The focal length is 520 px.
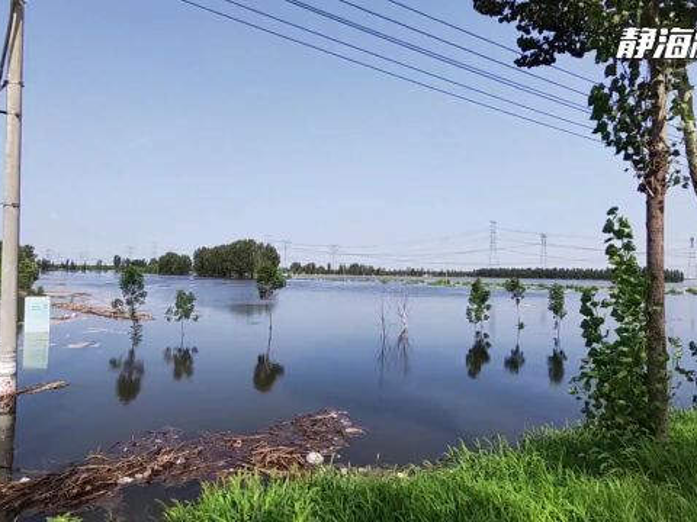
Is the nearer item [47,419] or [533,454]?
[533,454]

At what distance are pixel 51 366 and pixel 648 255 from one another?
51.1ft

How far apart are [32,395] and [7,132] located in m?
7.67

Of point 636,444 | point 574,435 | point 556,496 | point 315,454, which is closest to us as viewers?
point 556,496

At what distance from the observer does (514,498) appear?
155 inches

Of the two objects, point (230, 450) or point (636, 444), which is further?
point (230, 450)

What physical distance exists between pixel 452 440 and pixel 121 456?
19.1ft

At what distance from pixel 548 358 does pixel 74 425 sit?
16738 mm

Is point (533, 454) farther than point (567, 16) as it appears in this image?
No

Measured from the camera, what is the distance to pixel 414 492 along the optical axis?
4.35 meters

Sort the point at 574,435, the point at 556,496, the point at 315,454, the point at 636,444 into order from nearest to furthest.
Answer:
the point at 556,496, the point at 636,444, the point at 574,435, the point at 315,454

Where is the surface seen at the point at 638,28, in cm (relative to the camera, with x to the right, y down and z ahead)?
(285, -230, 516)

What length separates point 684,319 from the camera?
1533 inches

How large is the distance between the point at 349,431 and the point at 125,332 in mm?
16606

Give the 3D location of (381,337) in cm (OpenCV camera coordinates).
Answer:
(162, 381, 2583)

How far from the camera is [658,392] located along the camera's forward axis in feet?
16.0

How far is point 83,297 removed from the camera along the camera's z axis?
4464cm

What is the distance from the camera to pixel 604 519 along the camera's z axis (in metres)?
3.54

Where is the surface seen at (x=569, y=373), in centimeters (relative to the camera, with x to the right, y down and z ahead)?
(733, 373, 1729)

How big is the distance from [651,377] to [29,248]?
80889 mm

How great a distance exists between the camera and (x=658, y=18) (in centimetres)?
527

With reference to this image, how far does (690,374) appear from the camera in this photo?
818 cm

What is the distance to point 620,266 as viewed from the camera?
4.93m
